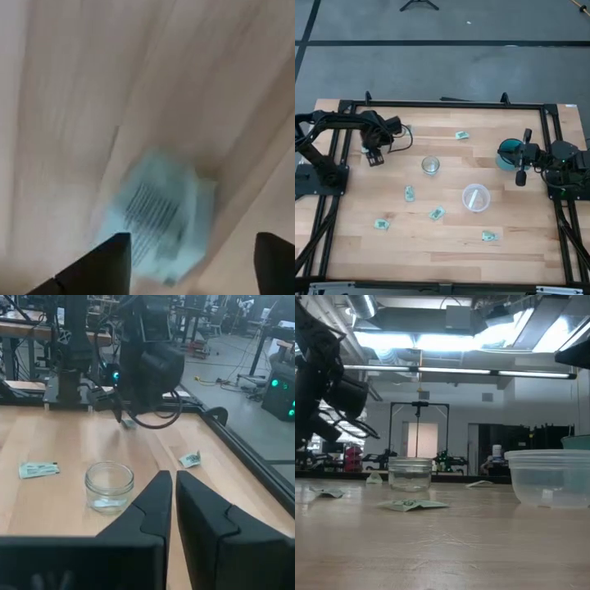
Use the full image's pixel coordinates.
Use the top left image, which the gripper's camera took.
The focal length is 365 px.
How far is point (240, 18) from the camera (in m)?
0.086
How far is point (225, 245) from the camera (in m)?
0.126
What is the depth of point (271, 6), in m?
0.083
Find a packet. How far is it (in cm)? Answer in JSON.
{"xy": [158, 216], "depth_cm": 12.0}
